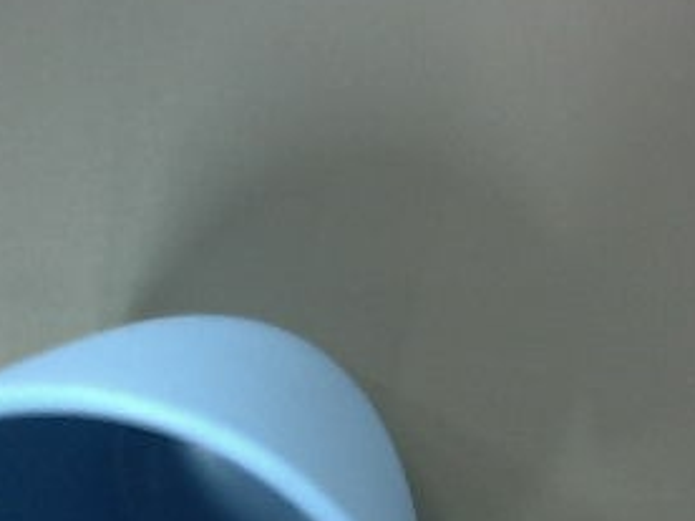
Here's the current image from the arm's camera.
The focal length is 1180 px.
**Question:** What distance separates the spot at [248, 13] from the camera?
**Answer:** 214 mm.

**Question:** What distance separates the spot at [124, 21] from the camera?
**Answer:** 216 mm.

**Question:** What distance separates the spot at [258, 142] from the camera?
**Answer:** 217 mm.

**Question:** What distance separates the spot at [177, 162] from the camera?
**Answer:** 218 mm.

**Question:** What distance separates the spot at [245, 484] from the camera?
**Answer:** 222 mm.

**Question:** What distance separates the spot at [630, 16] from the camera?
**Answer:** 210 mm.

